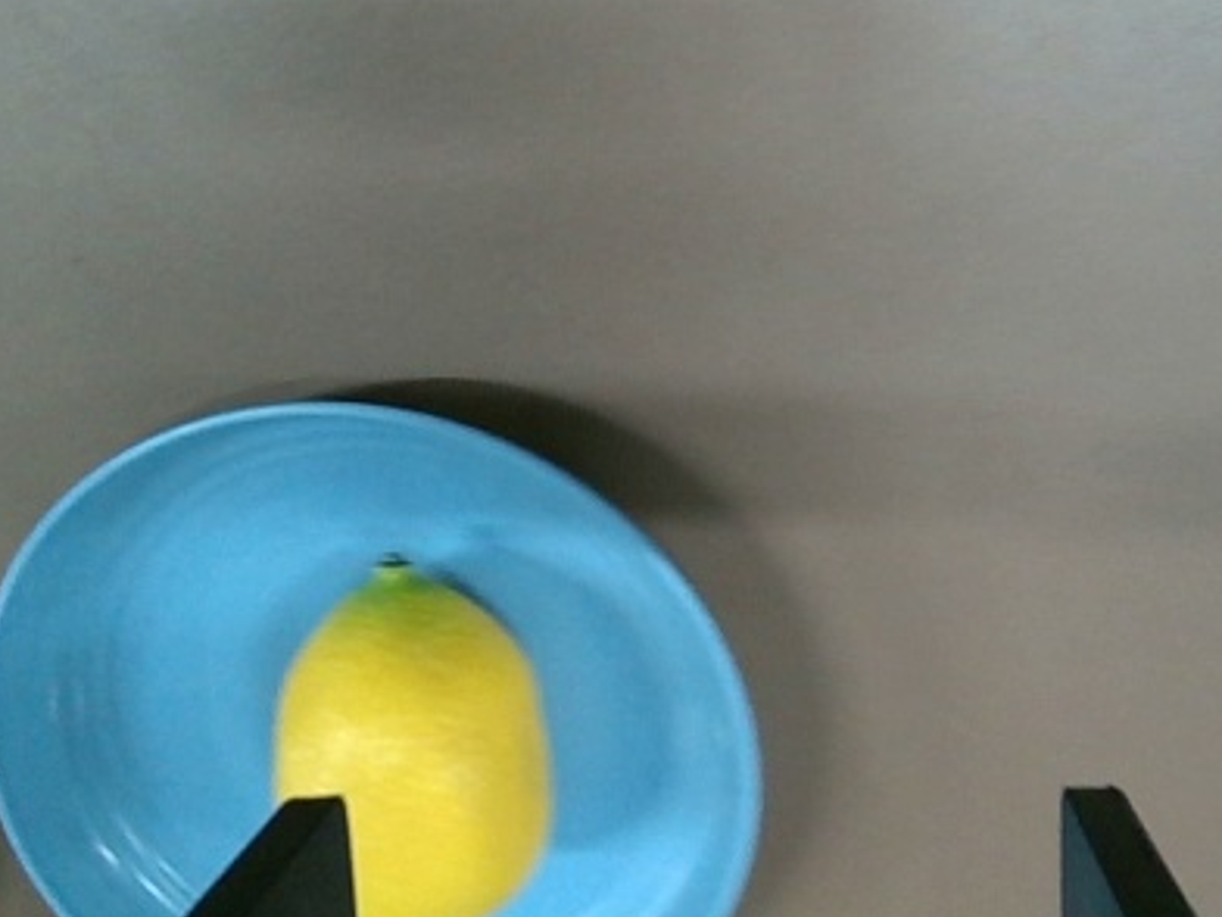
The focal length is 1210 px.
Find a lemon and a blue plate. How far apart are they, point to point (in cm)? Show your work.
Lemon: pixel (413, 753), depth ≈ 26.4 cm
Blue plate: pixel (129, 640), depth ≈ 31.3 cm
Gap in the image plane ≈ 9.1 cm
Depth gap = 31.3 - 26.4 = 4.9 cm
Total distance = sqrt(gap in the image plane^2 + depth gap^2) = sqrt(9.1^2 + 4.9^2) = 10.3 cm
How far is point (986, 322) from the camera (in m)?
0.293
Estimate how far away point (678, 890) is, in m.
0.322
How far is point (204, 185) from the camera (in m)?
0.291
